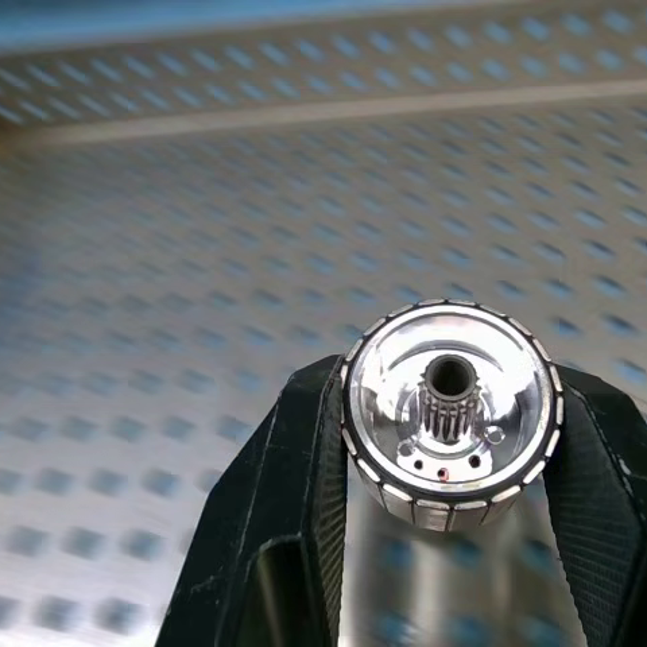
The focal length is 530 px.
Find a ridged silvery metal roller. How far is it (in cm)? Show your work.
Location: (450, 425)
Edge pixels: (452, 301), (452, 529)
Apparent size = 529 − 301 = 228 px
Physical size ≈ 3.9 cm
Depth = focal length × physical size / apparent size = 530 × 3.9 / 228 = 9.1 cm
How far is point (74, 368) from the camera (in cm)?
16.4
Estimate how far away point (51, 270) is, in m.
0.19
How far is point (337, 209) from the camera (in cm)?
19.4
